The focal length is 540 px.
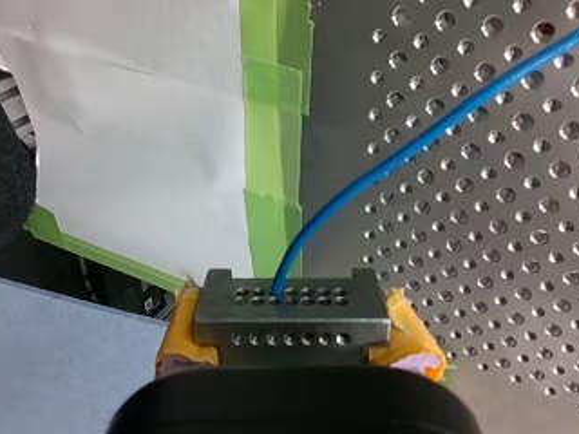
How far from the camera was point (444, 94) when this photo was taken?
26.1 cm

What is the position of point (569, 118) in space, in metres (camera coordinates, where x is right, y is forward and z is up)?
(0.120, 0.239, 0.042)

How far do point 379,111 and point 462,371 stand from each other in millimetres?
188

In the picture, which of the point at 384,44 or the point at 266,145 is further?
the point at 266,145

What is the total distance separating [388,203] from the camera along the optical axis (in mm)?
314

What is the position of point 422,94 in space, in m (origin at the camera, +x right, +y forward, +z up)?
(0.064, 0.266, 0.059)

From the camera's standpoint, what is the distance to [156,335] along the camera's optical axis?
47.4cm

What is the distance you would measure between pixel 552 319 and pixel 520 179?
0.089m

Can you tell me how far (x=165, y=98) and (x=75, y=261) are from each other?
61.8 cm

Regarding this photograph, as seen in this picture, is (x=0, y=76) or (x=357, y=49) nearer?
(x=357, y=49)

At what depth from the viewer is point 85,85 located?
1.357ft

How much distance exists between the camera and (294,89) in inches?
11.87

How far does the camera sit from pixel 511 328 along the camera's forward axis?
1.047 feet

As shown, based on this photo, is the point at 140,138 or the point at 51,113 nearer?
the point at 140,138

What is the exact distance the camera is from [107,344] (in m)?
0.503

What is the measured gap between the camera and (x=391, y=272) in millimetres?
342

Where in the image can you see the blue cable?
(438, 136)

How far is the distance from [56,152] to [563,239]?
415mm
